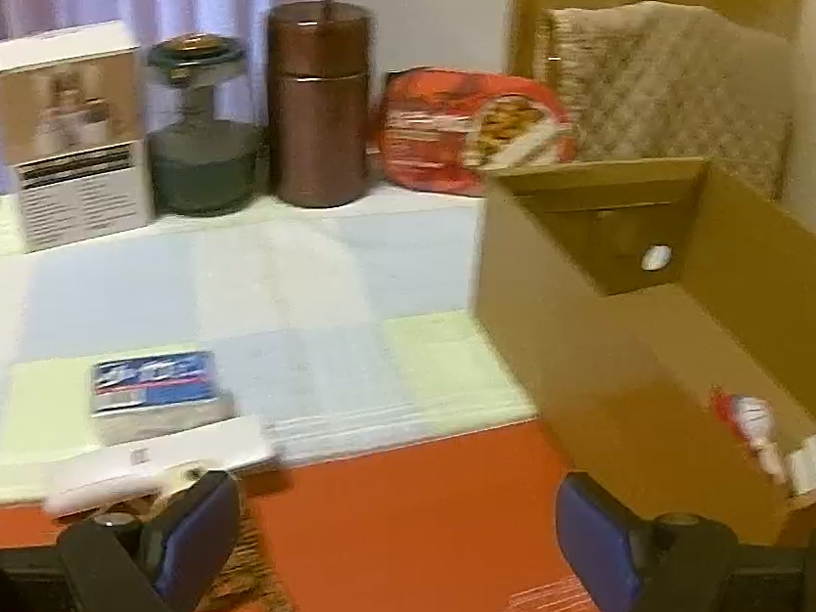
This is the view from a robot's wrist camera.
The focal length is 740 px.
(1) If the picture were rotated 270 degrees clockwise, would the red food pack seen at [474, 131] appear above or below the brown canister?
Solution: above
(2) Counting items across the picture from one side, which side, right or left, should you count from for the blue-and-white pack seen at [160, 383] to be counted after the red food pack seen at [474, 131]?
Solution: right
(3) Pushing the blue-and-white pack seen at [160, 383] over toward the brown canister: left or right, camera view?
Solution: right
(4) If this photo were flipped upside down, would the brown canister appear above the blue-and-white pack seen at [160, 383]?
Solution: no
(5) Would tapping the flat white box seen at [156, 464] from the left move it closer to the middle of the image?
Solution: yes
